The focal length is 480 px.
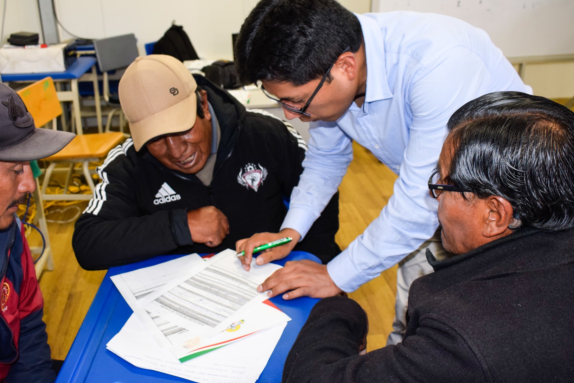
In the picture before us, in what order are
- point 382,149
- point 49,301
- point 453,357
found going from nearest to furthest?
point 453,357 < point 382,149 < point 49,301

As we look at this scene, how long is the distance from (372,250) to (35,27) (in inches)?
197

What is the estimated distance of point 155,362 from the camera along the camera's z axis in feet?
3.41

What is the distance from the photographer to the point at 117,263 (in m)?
1.45

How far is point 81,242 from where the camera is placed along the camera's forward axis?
147cm

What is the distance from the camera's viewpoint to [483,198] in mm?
798

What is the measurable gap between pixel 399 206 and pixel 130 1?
499 centimetres

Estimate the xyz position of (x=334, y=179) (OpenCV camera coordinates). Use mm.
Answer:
(165, -42, 1679)

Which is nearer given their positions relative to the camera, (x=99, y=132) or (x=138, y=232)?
(x=138, y=232)

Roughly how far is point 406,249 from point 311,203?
42 centimetres

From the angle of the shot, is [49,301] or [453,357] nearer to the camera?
[453,357]

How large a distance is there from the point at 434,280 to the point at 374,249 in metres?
0.44

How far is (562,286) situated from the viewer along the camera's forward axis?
700 mm

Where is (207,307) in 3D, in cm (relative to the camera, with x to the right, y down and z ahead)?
(-20, 29, 120)

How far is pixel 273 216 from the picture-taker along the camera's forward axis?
1.82m

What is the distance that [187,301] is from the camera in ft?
4.04

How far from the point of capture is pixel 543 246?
745 millimetres

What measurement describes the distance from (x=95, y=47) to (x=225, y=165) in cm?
337

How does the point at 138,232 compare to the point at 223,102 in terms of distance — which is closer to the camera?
the point at 138,232

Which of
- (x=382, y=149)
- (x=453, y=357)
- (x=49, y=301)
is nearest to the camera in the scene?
(x=453, y=357)

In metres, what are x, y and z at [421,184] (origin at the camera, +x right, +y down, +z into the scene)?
(0.33, -0.02, 1.21)

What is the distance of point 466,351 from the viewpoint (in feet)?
2.17

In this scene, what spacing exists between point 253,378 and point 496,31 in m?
4.15
